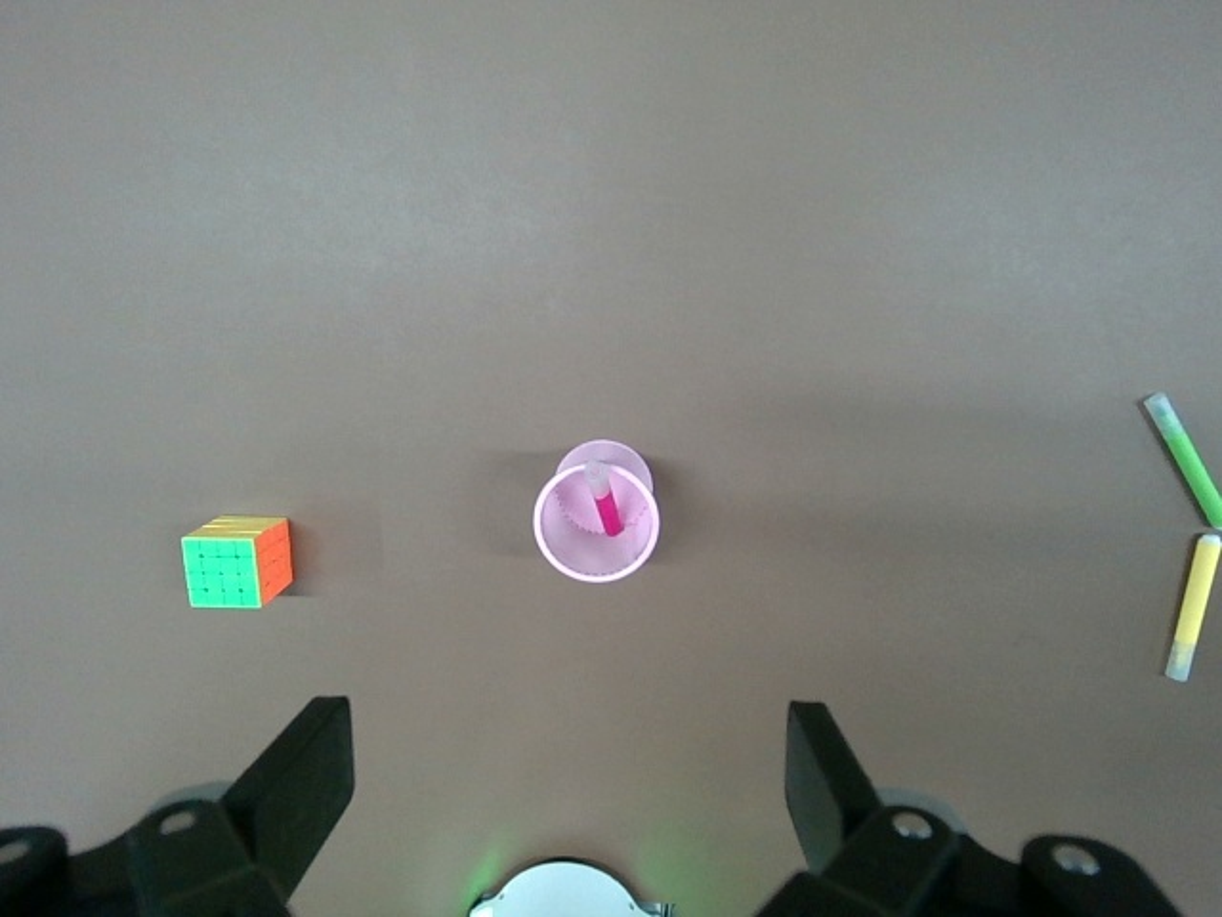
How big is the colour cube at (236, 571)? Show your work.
Physical size ~ 7.7 cm
Edges: (236, 516), (236, 608)
Size in the image = 608 - 516 = 92 px
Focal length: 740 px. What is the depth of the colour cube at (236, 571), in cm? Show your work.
Distance from the camera = focal length * physical size / size in the image = 740 * 7.7 / 92 = 61.9 cm
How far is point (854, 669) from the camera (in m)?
0.654
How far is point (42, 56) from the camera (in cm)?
56.1
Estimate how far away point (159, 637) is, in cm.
67.0
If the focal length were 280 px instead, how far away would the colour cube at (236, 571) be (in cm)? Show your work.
Distance from the camera = focal length * physical size / size in the image = 280 * 7.7 / 92 = 23.4 cm
